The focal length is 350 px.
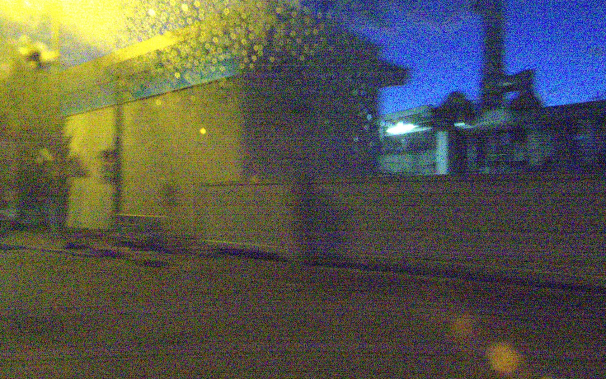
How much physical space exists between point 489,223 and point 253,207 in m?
5.80

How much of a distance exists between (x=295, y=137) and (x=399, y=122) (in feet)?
49.3

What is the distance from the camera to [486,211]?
6861 mm

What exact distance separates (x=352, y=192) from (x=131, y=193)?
11.6 metres

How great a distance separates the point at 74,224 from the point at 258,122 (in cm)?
1275

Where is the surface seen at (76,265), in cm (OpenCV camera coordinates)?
(-532, 171, 819)

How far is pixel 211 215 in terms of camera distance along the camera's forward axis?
35.0 feet

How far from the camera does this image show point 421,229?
7.49 meters

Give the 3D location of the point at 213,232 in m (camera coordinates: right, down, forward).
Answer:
(-2.71, 1.24, 10.58)

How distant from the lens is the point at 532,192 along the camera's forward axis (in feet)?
21.3

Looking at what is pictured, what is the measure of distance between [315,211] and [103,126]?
1338 centimetres

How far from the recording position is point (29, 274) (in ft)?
23.2

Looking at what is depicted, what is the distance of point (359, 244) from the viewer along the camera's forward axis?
8166 mm

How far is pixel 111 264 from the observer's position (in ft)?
27.5

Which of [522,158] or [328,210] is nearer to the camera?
[328,210]

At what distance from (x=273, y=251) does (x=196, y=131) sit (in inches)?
261

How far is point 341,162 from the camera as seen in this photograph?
14409 millimetres

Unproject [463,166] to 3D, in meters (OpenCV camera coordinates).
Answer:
(11.54, -1.59, 25.47)

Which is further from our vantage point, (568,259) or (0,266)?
(0,266)

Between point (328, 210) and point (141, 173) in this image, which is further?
point (141, 173)

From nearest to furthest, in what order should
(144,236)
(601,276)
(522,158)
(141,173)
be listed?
(601,276) < (144,236) < (141,173) < (522,158)

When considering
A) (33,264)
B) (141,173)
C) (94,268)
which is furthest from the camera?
(141,173)

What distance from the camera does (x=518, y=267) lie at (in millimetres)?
6527
